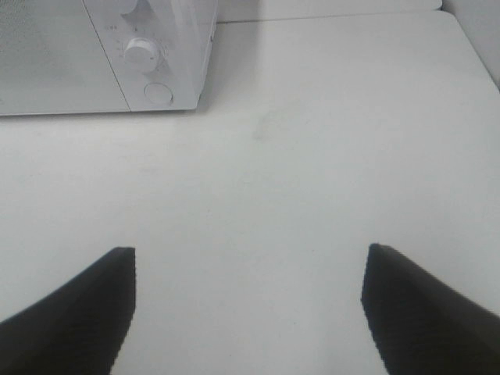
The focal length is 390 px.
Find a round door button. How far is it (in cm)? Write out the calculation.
Pixel: (158, 94)
Edges: (144, 93), (172, 93)
Size in pixels = 172 - 144 = 28 px
True size ~ 3.6 cm
Depth = focal length * true size / size in pixels = 390 * 3.6 / 28 = 50.1 cm
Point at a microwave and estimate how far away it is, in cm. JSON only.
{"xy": [76, 56], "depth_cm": 46.7}
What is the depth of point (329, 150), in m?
0.476
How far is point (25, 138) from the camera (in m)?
0.539
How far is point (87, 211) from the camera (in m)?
0.450
